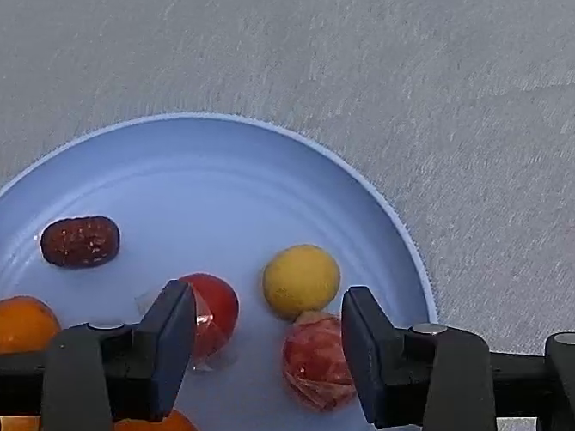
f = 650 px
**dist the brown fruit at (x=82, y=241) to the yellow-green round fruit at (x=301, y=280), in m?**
0.091

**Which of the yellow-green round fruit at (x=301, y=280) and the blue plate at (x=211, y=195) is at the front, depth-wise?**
yellow-green round fruit

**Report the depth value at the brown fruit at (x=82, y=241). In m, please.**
0.249

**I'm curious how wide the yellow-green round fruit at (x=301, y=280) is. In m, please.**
0.028

